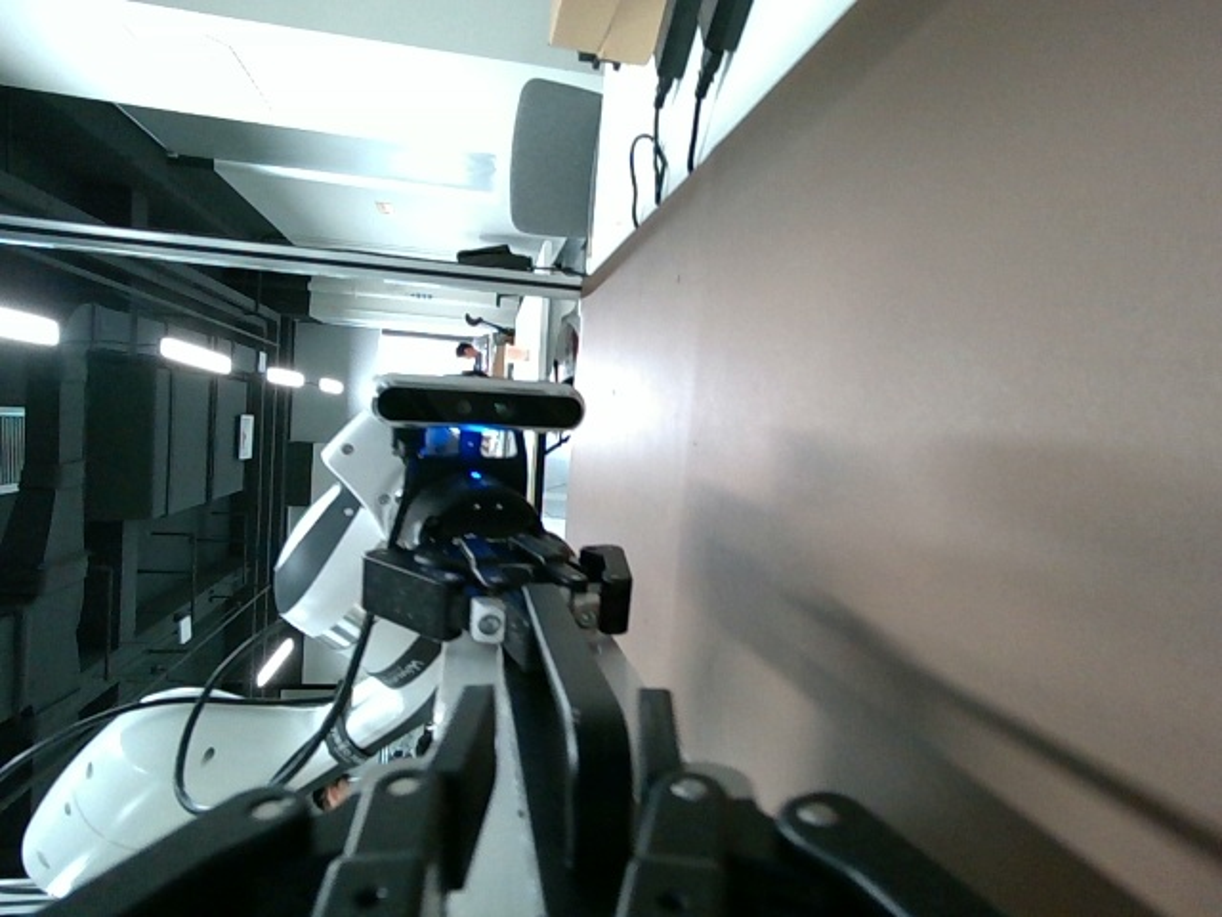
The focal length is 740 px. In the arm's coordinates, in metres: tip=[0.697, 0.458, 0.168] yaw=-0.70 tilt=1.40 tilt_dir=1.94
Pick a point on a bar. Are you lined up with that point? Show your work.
Bar: at (575, 669)
Spot straight below the gripper: (567, 730)
Offset right in the image: about 0.011 m
Offset up in the image: about 0.012 m
Image right, in the arm's axes = (cos(yaw), sin(yaw)) = (cos(-0.70), sin(-0.70)) = (0.765, -0.644)
Image up, in the arm's axes = (-sin(yaw), cos(yaw)) = (0.644, 0.765)
Move = offset right * image right + offset up * image up = 0.011 * (0.765, -0.644) + 0.012 * (0.644, 0.765) = (0.016, 0.002) m
Goal = tip + move = (0.697, 0.458) + (0.016, 0.002) = (0.713, 0.460) m
Length of the move = sqrt(0.016^2 + 0.002^2) = 0.016 m
Lined up (within 0.02 m)? 0.016 < 0.02, so yes
